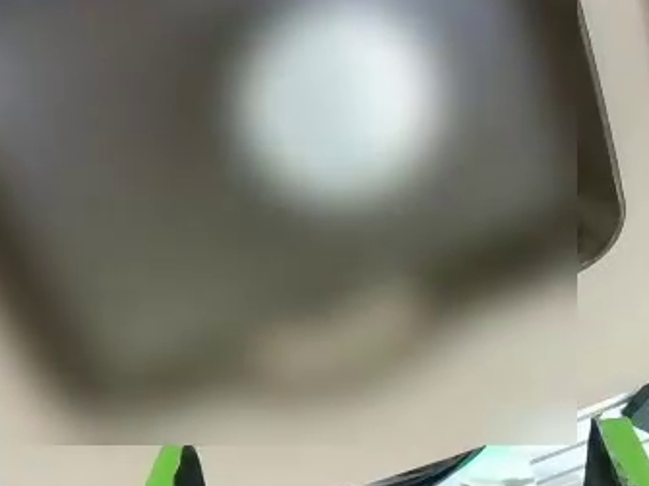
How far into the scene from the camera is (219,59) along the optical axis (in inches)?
11.11

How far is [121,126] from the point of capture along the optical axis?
29.3cm

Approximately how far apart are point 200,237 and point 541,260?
16.1cm

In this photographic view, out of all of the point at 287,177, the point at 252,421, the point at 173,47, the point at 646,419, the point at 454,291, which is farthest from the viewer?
the point at 646,419

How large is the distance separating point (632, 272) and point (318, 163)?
0.172 meters

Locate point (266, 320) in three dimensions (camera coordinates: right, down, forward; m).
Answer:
(-0.028, 0.037, 0.338)

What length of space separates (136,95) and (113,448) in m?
0.203

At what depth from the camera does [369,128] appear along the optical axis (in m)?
0.298

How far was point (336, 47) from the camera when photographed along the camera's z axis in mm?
282

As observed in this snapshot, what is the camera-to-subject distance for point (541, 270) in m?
0.328

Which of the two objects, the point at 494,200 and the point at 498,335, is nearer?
the point at 494,200

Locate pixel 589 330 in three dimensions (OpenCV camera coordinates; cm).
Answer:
(14.0, 4.7, 35.3)

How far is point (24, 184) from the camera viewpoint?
0.303 m

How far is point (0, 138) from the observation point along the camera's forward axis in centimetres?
29.2

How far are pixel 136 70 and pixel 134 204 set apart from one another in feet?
0.201

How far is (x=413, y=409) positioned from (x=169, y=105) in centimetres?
20.4

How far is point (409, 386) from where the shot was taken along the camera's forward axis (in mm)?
366

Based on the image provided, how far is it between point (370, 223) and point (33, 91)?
0.530ft

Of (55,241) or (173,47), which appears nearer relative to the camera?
(173,47)

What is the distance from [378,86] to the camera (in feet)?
0.952

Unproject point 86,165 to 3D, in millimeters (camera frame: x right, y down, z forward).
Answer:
(-106, -34, 300)

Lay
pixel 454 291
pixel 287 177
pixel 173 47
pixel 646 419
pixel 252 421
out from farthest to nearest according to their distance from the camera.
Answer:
pixel 646 419
pixel 252 421
pixel 454 291
pixel 287 177
pixel 173 47
